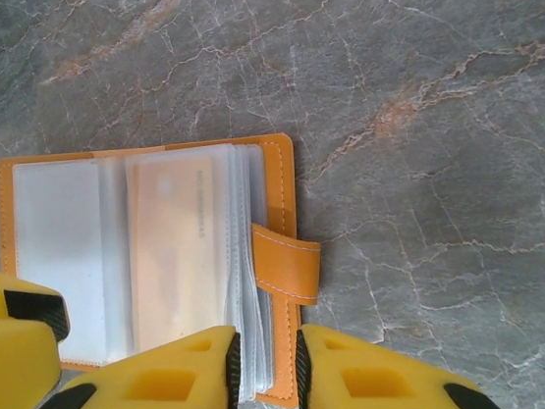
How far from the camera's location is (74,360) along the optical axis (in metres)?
0.19

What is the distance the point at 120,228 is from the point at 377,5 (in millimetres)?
136

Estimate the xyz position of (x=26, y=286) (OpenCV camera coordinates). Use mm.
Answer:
(-79, 27, 122)

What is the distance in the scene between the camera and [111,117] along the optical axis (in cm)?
18.4

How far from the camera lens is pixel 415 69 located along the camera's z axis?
0.410 ft

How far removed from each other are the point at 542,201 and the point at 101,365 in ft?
0.62

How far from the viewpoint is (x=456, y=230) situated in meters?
0.12

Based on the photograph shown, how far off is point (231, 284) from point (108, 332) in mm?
76

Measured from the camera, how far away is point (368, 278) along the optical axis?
13.5cm

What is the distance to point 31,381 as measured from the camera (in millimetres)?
86

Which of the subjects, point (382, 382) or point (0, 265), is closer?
point (382, 382)

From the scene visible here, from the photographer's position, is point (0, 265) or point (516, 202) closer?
point (516, 202)

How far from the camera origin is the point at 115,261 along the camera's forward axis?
0.566ft

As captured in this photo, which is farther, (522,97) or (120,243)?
(120,243)

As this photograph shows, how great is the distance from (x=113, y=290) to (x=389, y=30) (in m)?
0.16

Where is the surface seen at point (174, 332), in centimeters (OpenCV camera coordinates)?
(-4.1, 5.3, 15.8)

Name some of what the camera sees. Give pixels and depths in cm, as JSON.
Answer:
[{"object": "card", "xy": [180, 250], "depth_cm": 15.3}]

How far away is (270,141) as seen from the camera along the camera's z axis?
14.5cm
